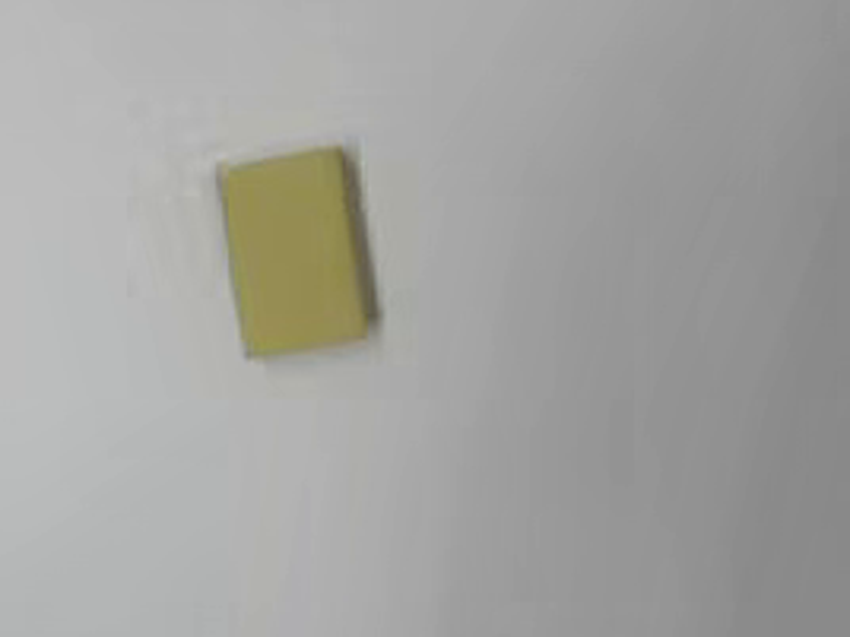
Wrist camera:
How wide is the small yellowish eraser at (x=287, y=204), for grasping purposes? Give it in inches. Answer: 0.8 inches.
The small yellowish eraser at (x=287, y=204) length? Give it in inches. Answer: 1.2 inches.
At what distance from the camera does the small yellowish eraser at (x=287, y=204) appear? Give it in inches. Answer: 9.6 inches.
